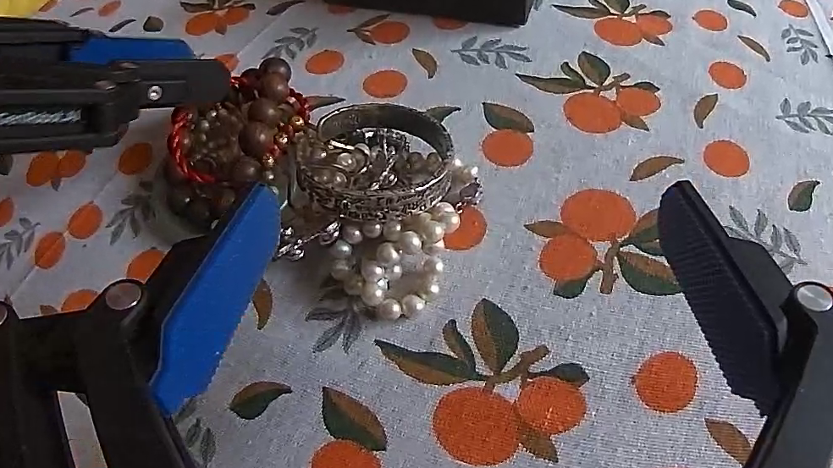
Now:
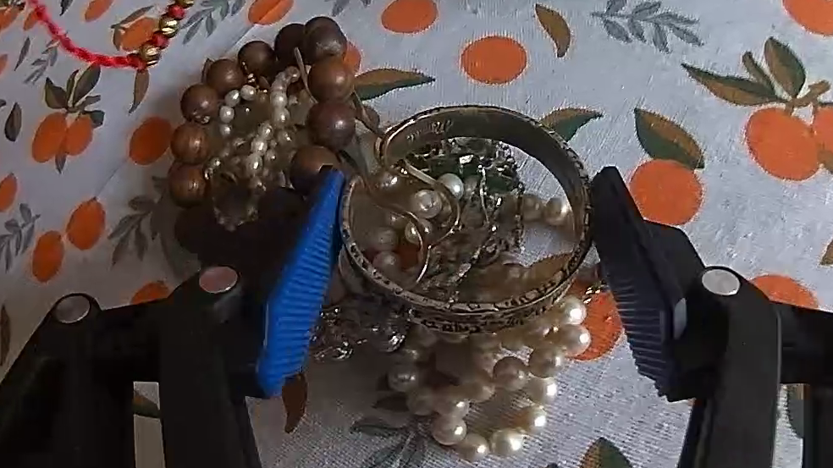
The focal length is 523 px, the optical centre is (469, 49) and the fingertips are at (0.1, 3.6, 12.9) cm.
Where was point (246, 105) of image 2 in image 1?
[218, 120]
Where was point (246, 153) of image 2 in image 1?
[221, 148]
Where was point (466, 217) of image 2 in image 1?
[374, 165]
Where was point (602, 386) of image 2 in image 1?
[478, 264]
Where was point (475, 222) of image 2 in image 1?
[380, 168]
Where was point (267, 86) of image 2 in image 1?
[232, 110]
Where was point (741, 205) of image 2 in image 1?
[563, 150]
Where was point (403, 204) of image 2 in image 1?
[332, 162]
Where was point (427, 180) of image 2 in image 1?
[348, 148]
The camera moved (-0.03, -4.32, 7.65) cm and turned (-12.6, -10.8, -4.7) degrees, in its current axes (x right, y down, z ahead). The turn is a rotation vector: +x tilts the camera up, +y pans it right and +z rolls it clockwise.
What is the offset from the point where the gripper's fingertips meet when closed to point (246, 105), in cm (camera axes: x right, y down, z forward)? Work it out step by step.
In image 1: (218, 120)
Lens distortion: large, but it mostly cancels out here
Corrected for the turn = (218, 120) rotated by (12.6, 10.8, 4.7) degrees = (331, -12)
Shift in y = -12 - 105 = -117 px
Pixels from centre = -12 - 49 = -61 px
Depth = (focal length * move down - pixels from centre * move ahead) / shift = (523 * (-4.32) - (-61) * 7.65) / (-117) = (-2259.36 - (-466.65)) / (-117) = -1792.71 / (-117) = 15.3 cm
Right of the camera: about -7.0 cm
Down from the camera: about 1.8 cm
From the fingertips = (right, down, depth) - fingertips = (-7.0, 1.8, 15.3) - (0.1, 3.6, 12.9) = (-7.1, -1.8, 2.4) cm
Is that point where the fingertips would close? no
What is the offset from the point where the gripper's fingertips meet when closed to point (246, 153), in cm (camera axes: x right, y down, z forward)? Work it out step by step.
In image 1: (221, 148)
Lens distortion: large, but it mostly cancels out here
Corrected for the turn = (221, 148) rotated by (12.6, 10.8, 4.7) degrees = (333, 14)
Shift in y = 14 - 153 = -139 px
Pixels from centre = 14 - 49 = -35 px
Depth = (focal length * move down - pixels from centre * move ahead) / shift = (523 * (-4.32) - (-35) * 7.65) / (-139) = (-2259.36 - (-267.75)) / (-139) = -1991.61 / (-139) = 14.3 cm
Right of the camera: about -6.6 cm
Down from the camera: about 3.1 cm
From the fingertips = (right, down, depth) - fingertips = (-6.6, 3.1, 14.3) - (0.1, 3.6, 12.9) = (-6.7, -0.5, 1.4) cm
Is that point where the fingertips would close? no
